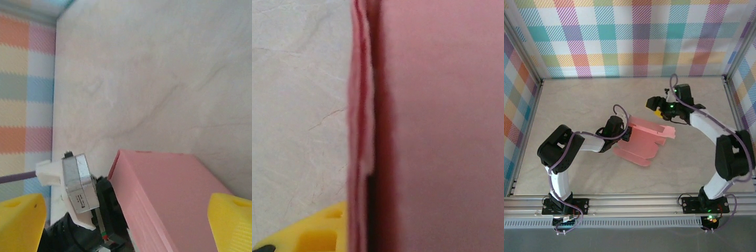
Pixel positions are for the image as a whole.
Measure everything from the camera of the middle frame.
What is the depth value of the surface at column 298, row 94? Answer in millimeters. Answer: 135 millimeters.
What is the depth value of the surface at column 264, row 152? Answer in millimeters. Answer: 117 millimeters.
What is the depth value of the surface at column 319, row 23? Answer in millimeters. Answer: 159 millimeters.
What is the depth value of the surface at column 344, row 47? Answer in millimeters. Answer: 156 millimeters.
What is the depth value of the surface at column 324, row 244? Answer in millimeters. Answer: 72 millimeters.
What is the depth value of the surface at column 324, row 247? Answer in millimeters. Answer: 72 millimeters.
